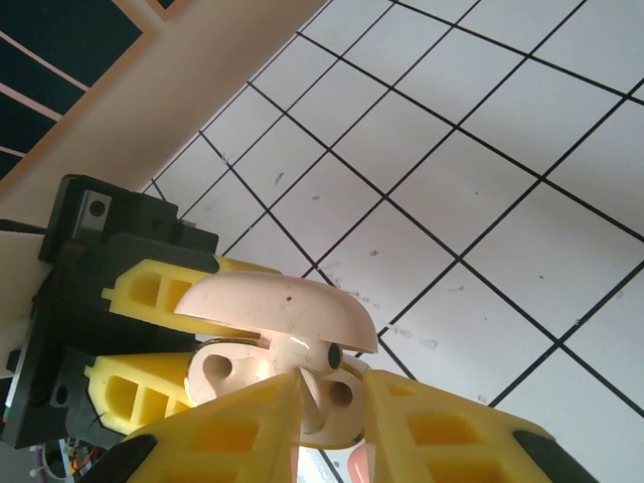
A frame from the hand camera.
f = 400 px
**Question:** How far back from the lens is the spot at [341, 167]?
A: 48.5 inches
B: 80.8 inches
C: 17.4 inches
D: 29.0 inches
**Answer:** C

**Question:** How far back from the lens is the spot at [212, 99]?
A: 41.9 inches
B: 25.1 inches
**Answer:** B

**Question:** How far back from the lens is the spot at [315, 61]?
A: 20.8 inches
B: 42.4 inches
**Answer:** A

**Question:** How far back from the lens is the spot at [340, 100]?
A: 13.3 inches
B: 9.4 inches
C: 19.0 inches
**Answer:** C

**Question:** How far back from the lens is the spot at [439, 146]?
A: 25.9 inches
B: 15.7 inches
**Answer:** B

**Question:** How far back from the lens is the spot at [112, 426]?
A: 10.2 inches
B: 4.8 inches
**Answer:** B

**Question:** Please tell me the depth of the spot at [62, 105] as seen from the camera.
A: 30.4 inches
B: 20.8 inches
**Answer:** B

